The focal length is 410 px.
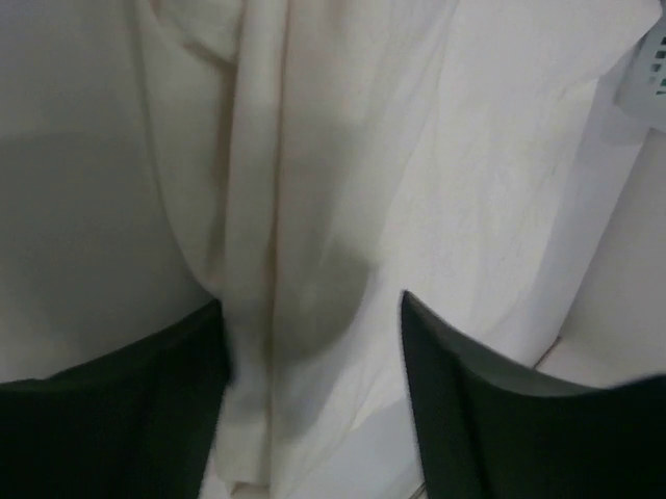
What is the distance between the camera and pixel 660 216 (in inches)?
23.30

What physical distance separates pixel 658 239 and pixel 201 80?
2.360ft

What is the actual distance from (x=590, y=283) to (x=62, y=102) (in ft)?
2.54

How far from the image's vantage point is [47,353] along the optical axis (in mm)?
109

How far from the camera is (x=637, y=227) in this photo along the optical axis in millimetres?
615

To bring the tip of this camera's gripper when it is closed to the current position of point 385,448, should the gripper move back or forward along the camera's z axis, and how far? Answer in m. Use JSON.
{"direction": "forward", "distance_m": 0.173}

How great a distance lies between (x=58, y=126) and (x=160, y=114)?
22mm

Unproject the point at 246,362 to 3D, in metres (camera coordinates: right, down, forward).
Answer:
(-0.029, 0.037, 0.138)

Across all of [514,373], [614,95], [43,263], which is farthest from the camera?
[614,95]

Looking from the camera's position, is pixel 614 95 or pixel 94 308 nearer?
pixel 94 308

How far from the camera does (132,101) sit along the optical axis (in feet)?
0.32

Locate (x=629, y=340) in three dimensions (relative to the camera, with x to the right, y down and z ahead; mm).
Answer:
(493, 145, 673)

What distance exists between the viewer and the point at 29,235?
9.5cm

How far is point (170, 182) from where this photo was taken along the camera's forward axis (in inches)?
4.34

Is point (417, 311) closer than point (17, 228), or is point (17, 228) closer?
point (17, 228)

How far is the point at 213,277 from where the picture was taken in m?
0.12

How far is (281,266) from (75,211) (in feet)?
0.18

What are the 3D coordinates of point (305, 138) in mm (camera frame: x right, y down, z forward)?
(-8, -33, 117)

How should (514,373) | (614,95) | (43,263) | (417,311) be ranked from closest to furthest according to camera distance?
(514,373)
(43,263)
(417,311)
(614,95)

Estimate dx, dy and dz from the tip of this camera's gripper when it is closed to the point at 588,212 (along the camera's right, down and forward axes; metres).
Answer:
(0.308, -0.065, 0.330)

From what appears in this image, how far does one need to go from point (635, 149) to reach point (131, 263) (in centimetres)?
61.7

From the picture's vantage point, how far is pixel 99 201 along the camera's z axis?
0.336ft

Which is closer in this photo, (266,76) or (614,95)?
(266,76)

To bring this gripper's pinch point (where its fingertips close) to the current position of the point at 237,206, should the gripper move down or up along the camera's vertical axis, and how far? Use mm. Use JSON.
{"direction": "up", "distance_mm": 30}

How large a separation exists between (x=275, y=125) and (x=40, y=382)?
0.08m

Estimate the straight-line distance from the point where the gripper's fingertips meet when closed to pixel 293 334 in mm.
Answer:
17

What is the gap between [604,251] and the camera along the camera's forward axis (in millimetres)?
650
